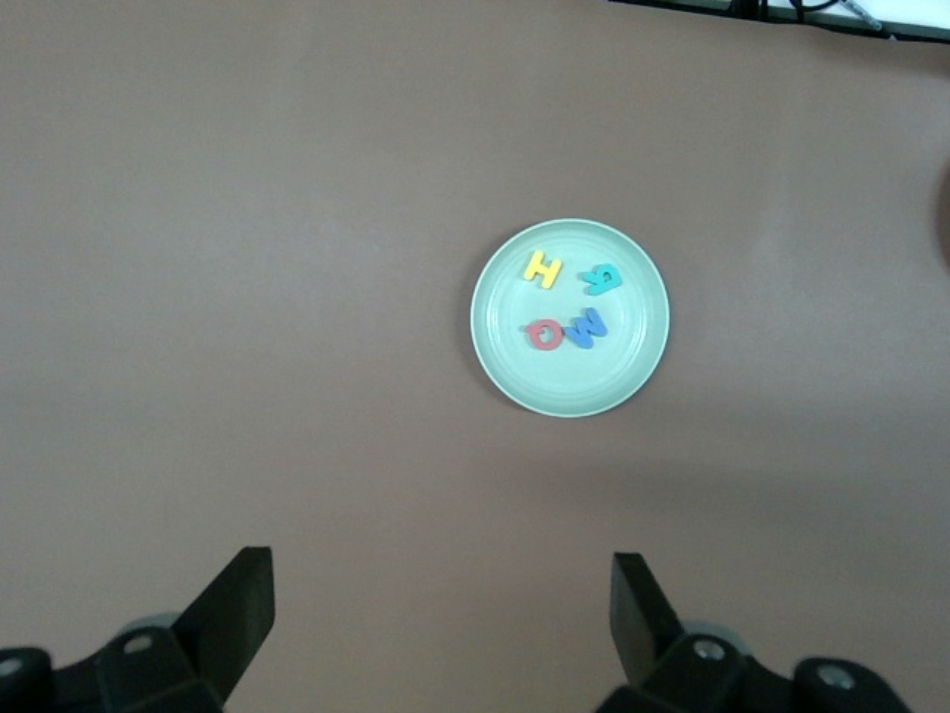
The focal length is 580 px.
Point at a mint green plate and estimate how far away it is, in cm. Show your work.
Pixel: (569, 382)
Opposite edges: (471, 317), (668, 317)
Size in pixels = 668 - 471 = 197 px
Physical size ≈ 19.9 cm
Depth = focal length × physical size / size in pixels = 580 × 19.9 / 197 = 58.6 cm
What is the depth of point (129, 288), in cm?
60.3
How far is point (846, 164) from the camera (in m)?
0.592
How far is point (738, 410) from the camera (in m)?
0.611
